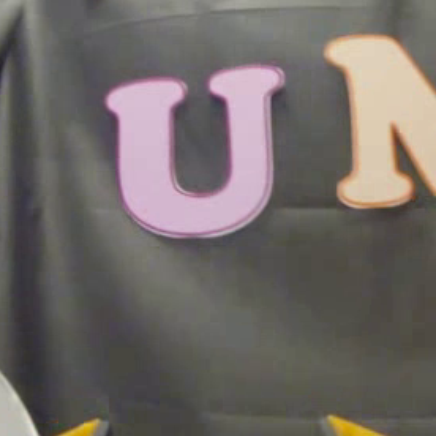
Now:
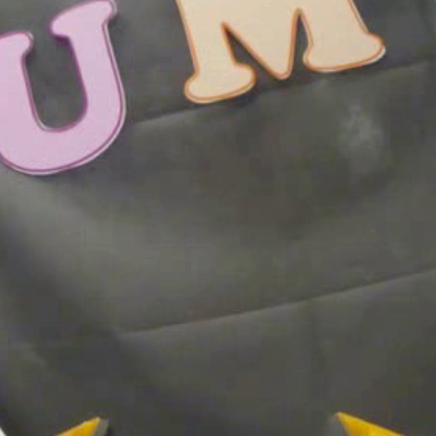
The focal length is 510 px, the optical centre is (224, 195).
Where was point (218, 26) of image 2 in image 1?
[387, 126]
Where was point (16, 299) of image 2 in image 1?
[103, 357]
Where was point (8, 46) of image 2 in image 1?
[159, 92]
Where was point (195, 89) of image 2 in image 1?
[349, 191]
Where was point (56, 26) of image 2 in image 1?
[214, 83]
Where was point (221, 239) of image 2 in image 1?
[334, 347]
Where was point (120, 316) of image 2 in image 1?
[207, 399]
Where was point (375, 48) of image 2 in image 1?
out of view
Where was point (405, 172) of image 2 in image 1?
out of view
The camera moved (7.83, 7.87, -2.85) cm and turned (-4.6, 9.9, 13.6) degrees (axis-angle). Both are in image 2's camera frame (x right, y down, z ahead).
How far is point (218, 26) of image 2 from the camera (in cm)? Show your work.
In image 1: (387, 126)
Lens distortion: too large to triangulate
Depth by eye ≈ 69.8 cm
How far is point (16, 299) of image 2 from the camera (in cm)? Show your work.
In image 1: (103, 357)
Lens distortion: too large to triangulate
Depth by eye ≈ 67.1 cm
